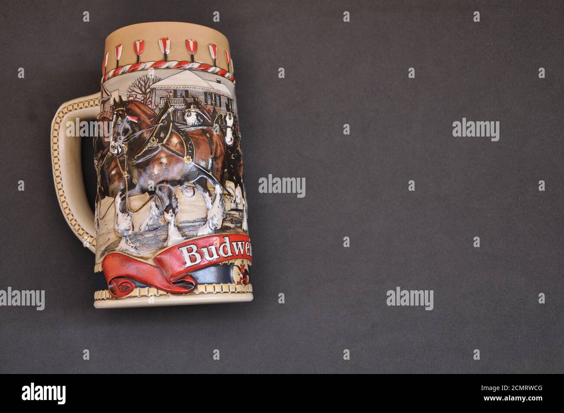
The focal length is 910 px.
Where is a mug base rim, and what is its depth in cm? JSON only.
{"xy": [172, 300], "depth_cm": 52.7}
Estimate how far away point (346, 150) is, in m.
0.62
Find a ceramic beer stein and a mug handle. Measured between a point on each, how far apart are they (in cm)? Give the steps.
Ceramic beer stein: pixel (159, 169), depth ≈ 53.0 cm
Mug handle: pixel (73, 167), depth ≈ 59.7 cm
Difference in the image plane ≈ 6.5 cm
Depth difference = 59.7 − 53.0 = 6.7 cm
Total distance = √(difference in the image plane² + depth difference²) = √(6.5² + 6.7²) = 9.3 cm
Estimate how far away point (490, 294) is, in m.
0.61
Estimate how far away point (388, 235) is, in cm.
61.5
